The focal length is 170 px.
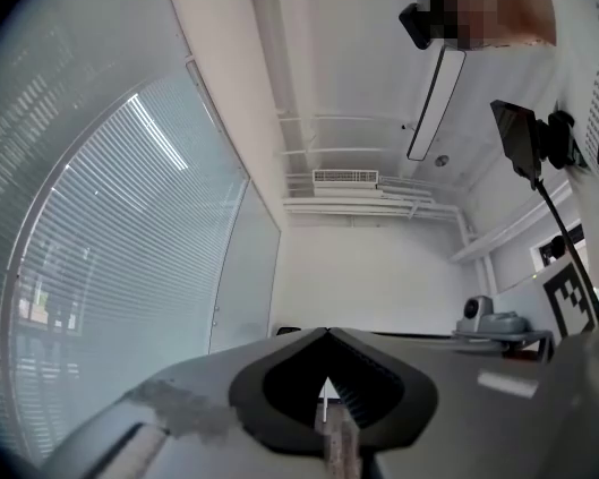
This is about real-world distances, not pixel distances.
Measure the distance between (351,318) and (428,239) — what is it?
2.060m

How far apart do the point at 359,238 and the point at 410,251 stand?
0.955 m

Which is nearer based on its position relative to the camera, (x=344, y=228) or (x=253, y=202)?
(x=253, y=202)

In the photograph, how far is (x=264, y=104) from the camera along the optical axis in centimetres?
175.6

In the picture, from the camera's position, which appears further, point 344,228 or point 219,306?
point 344,228

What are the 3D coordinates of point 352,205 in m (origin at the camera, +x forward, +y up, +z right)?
(2.678, 0.564, 0.868)

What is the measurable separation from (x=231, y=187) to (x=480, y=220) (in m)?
3.595

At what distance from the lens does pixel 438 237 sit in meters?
2.649

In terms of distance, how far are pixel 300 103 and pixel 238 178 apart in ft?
4.483

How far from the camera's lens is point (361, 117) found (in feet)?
6.276

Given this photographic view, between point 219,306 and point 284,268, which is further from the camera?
point 284,268

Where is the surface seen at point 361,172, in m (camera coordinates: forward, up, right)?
(2.252, 0.972, 0.881)

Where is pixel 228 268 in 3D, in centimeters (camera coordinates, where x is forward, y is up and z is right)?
(140.5, -24.7, -60.5)

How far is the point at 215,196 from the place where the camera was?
4.064 ft

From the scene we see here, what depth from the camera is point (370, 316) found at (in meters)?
2.272

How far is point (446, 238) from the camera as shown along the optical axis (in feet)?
8.573

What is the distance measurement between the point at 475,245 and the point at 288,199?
2980mm

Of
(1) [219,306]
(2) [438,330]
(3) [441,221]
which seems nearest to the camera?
(1) [219,306]

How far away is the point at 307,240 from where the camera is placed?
2.931 meters

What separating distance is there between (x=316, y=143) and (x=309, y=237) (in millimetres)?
1555

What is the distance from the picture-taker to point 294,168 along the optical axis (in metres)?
2.963

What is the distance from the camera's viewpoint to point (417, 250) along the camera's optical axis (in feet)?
8.527

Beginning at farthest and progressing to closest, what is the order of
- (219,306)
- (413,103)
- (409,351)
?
(413,103) > (219,306) > (409,351)
